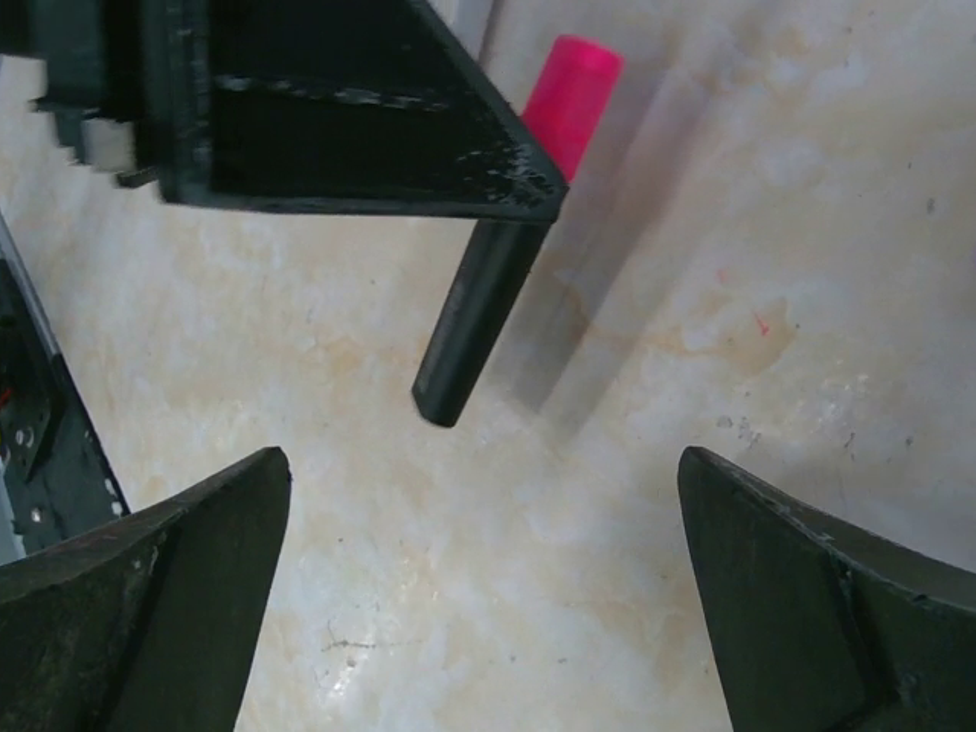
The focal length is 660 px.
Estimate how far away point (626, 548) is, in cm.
18.3
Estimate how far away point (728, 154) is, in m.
0.172
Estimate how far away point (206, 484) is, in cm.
11.6
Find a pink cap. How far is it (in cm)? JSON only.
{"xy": [584, 67], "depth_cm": 15.5}
